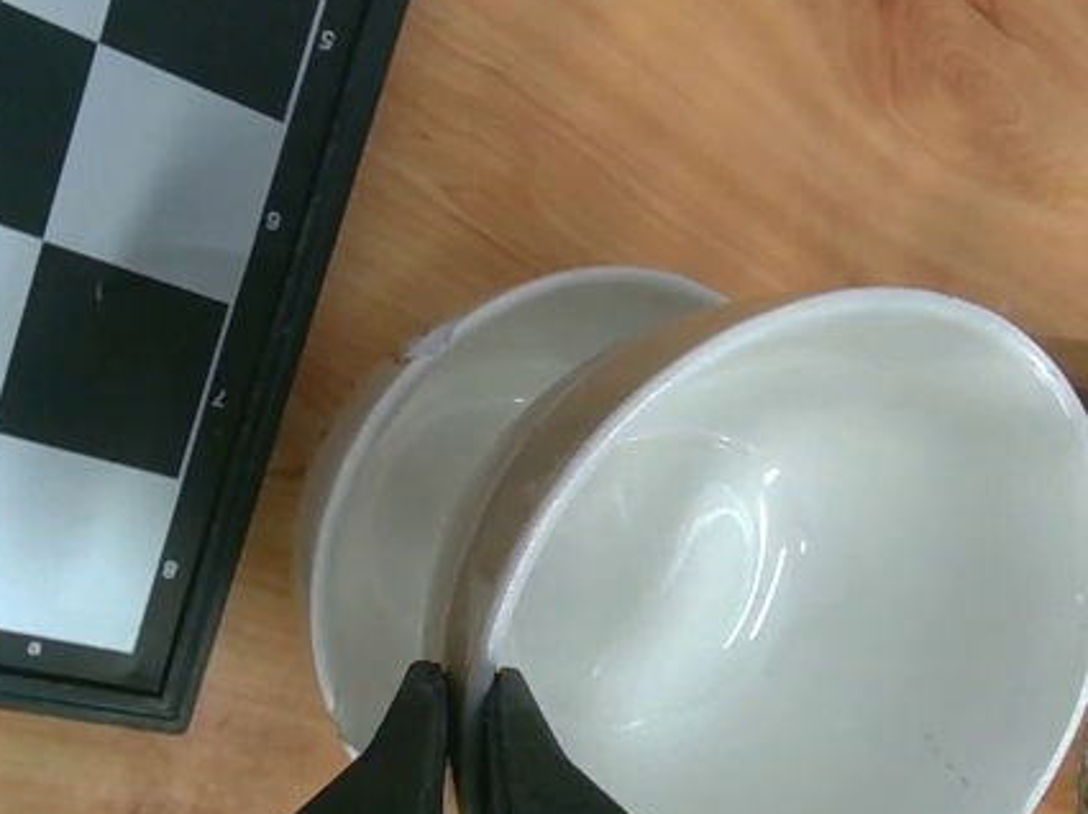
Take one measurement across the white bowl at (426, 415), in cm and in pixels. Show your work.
Real size ~ 8.2 cm
Edges: (310, 629), (603, 266)
Size in pixels = sqrt((603 - 310)**2 + (629 - 266)**2) = 466 px
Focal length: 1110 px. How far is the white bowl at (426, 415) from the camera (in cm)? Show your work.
Depth = focal length * real size / size in pixels = 1110 * 8.2 / 466 = 19.5 cm
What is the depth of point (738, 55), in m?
0.271
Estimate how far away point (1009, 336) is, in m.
0.148
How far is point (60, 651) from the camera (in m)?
0.212
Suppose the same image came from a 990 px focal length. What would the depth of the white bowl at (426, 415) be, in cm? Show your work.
Depth = focal length * real size / size in pixels = 990 * 8.2 / 466 = 17.4 cm
